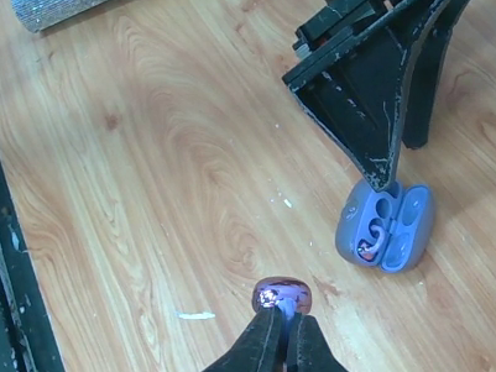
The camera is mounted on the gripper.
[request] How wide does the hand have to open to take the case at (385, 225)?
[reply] 5.8cm
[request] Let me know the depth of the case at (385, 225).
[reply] 34.2cm
